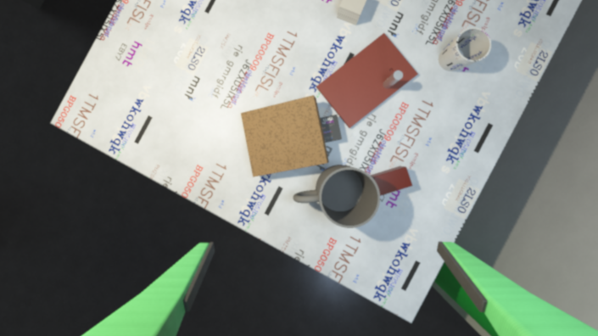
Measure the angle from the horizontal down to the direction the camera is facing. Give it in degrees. 87 deg
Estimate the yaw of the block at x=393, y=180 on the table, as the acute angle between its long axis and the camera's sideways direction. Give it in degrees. 18 deg
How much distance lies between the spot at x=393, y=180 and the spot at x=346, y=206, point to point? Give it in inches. 3.4 in
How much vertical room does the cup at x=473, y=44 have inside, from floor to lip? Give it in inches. 2.2 in
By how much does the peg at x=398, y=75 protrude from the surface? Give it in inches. 2.1 in
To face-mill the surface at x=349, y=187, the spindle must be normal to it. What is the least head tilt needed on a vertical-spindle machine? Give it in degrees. 0 deg
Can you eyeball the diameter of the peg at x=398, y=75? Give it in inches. 0.5 in
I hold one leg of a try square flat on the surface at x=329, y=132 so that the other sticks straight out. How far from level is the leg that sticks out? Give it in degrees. 90 deg
